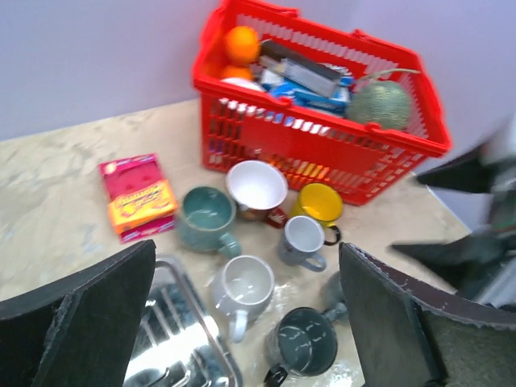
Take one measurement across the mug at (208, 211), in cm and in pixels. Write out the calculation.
True span ~ 11.2 cm
Opposite edges: (208, 186), (208, 251)
Apparent span = 251 - 186 = 65 px
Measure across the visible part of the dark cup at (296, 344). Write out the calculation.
True span ~ 11.0 cm
Opposite edges: (266, 353), (335, 333)
Apparent span = sqrt((335 - 266)**2 + (353 - 333)**2) = 72 px
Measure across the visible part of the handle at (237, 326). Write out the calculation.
True span ~ 4.4 cm
Opposite edges: (234, 342), (241, 310)
Apparent span = sqrt((241 - 234)**2 + (342 - 310)**2) = 33 px
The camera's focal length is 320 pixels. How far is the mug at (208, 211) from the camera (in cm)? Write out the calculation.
Depth = focal length * true span / apparent span = 320 * 11.2 / 65 = 55.1 cm
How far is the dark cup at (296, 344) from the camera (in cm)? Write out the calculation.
Depth = focal length * true span / apparent span = 320 * 11.0 / 72 = 48.9 cm
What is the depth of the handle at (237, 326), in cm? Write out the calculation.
Depth = focal length * true span / apparent span = 320 * 4.4 / 33 = 42.7 cm
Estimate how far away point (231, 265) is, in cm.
48.5
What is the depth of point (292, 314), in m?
0.463
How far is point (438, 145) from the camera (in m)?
0.511
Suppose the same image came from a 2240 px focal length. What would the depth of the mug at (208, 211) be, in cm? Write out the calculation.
Depth = focal length * true span / apparent span = 2240 * 11.2 / 65 = 386.0 cm
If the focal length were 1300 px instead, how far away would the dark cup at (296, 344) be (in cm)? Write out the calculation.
Depth = focal length * true span / apparent span = 1300 * 11.0 / 72 = 198.6 cm
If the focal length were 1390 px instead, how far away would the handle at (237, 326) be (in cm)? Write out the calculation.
Depth = focal length * true span / apparent span = 1390 * 4.4 / 33 = 185.3 cm
